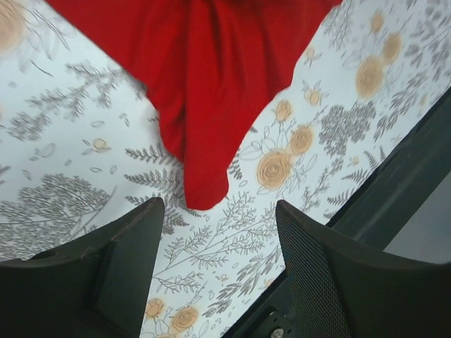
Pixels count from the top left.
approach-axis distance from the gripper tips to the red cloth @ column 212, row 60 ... 10.6 cm
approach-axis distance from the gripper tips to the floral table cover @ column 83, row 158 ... 4.9 cm
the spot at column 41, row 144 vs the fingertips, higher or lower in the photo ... higher
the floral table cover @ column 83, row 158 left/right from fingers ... left 9.5 cm
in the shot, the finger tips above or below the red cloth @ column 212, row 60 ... below
